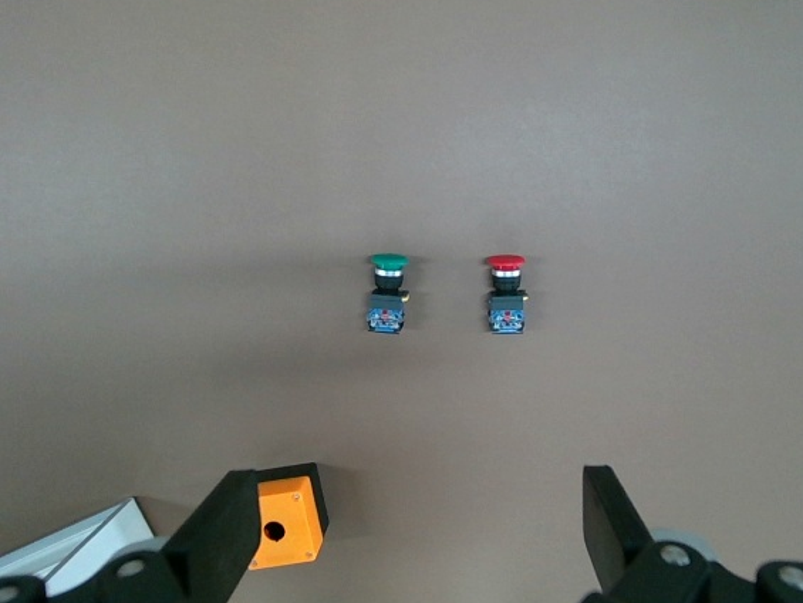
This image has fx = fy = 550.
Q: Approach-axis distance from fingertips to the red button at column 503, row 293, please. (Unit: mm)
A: About 401 mm, forward only.
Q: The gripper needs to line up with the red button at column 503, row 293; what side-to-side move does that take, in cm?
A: Roughly 6.1 cm right for the red button at column 503, row 293.
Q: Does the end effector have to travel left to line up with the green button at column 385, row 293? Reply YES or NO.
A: YES
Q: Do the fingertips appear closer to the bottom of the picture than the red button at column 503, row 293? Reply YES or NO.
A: YES.
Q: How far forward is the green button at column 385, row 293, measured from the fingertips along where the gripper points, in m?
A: Estimated 0.401 m.
